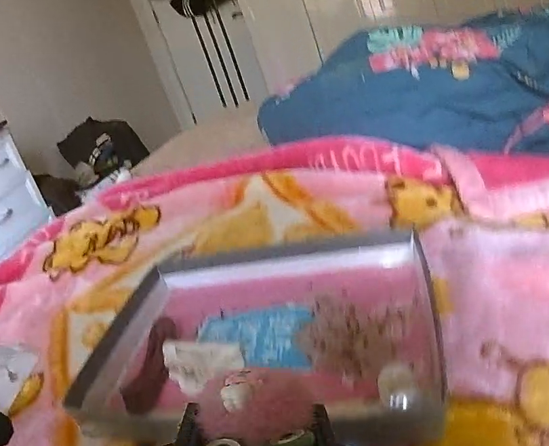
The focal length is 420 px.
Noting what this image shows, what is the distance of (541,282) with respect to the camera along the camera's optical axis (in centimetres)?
31.8

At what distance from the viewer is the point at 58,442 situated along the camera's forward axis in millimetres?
304

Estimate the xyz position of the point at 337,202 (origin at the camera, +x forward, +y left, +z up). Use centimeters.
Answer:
(55.7, -8.4, 2.9)

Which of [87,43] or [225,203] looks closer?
[225,203]

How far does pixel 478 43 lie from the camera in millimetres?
538

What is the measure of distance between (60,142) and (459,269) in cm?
239.2

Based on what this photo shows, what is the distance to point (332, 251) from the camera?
43.9 cm

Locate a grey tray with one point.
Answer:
(117, 343)

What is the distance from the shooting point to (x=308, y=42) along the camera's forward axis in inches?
99.96

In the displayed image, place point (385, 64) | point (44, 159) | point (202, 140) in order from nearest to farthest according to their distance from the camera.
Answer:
point (385, 64)
point (202, 140)
point (44, 159)

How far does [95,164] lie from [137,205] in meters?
1.574

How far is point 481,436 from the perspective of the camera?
0.734 feet

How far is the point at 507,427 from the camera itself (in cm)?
22.1

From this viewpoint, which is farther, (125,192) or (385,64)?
(125,192)

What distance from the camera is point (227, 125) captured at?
1.429 m

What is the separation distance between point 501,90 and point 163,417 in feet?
2.021

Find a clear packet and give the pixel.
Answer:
(5, 374)

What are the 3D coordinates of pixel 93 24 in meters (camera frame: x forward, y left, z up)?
(2.609, 1.266, 1.525)

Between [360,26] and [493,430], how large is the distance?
2637mm
